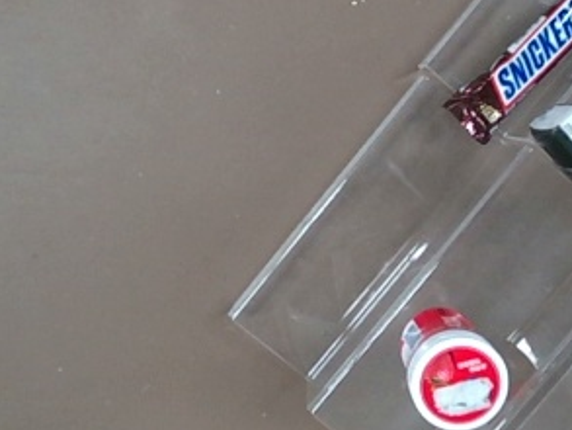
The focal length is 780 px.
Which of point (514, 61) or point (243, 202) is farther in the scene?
point (243, 202)

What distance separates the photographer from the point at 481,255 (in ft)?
1.917

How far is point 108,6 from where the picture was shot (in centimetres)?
58.8

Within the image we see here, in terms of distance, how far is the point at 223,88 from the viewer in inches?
23.25

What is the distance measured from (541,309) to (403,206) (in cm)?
13.5

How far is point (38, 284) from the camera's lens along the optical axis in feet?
1.999

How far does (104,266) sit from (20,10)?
7.85 inches

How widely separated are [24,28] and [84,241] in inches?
6.45

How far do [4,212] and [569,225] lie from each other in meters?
0.428

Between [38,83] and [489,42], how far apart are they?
0.339 meters

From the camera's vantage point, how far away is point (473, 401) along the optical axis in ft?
1.287

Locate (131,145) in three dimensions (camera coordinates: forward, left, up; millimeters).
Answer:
(597, 116, 53)

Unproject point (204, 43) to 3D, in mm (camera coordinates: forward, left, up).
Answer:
(587, 61, 129)

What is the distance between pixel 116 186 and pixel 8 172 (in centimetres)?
8.0

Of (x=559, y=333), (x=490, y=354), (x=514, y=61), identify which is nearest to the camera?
(x=490, y=354)

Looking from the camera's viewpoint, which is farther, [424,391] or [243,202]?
[243,202]

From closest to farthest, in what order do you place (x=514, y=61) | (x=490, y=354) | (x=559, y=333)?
1. (x=490, y=354)
2. (x=514, y=61)
3. (x=559, y=333)

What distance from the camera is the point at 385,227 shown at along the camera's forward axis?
1.938 feet

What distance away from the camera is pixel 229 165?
59.6 cm

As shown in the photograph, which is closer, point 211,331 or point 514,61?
point 514,61

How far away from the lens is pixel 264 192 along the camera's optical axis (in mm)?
597

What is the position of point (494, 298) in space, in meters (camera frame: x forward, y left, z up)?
(0.589, -0.162, -0.064)

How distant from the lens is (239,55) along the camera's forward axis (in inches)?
23.13
